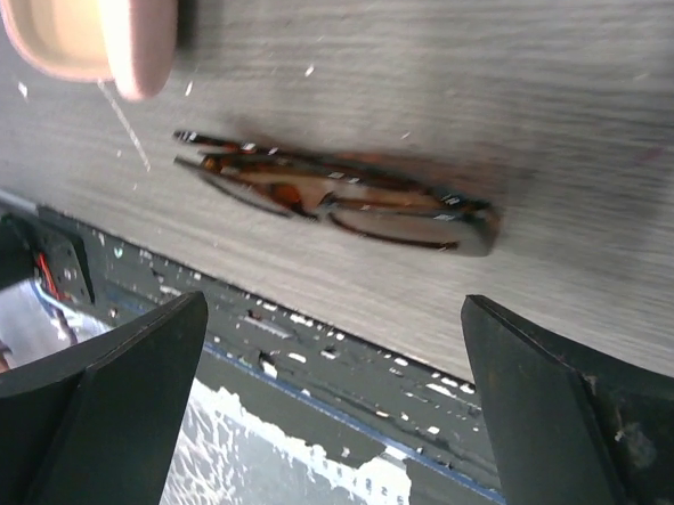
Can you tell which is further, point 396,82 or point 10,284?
point 10,284

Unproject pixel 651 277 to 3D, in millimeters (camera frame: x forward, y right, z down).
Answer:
(142, 101, 8)

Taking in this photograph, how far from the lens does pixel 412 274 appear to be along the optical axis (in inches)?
7.73

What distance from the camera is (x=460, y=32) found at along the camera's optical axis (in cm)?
14.5

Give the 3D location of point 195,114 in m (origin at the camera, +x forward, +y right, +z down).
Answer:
(0.235, -0.074, -0.072)

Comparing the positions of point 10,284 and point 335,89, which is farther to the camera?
point 10,284

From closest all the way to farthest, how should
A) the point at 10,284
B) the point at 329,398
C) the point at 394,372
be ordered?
the point at 394,372 → the point at 329,398 → the point at 10,284

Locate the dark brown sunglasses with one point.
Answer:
(334, 194)

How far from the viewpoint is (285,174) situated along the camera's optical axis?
192mm

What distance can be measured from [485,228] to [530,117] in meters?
0.039

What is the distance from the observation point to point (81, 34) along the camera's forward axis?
0.215m

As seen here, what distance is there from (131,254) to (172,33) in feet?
0.629

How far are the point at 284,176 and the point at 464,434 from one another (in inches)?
5.91

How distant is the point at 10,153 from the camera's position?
0.391 metres

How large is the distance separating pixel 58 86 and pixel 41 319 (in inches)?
13.77

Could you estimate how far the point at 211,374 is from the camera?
1.104 ft

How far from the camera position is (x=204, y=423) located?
38.1 cm

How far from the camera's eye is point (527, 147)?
0.148 metres
